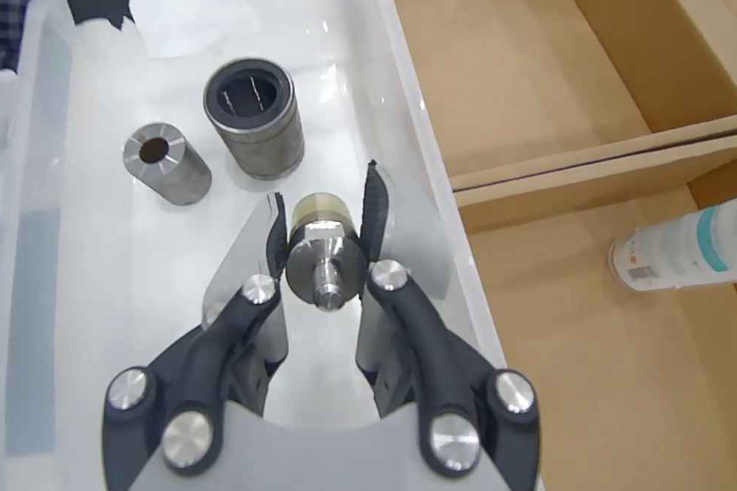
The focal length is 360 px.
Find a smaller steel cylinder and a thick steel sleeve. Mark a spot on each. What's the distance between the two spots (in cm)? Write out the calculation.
Smaller steel cylinder: pixel (165, 165), depth ≈ 20.7 cm
Thick steel sleeve: pixel (255, 123), depth ≈ 19.1 cm
Gap across the image ≈ 6.0 cm
Depth gap = 20.7 − 19.1 = 1.6 cm
Distance = √(gap across the image² + depth gap²) = √(6.0² + 1.6²) = 6.2 cm
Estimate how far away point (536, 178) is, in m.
0.180
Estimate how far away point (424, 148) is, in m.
0.155
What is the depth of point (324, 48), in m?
0.269
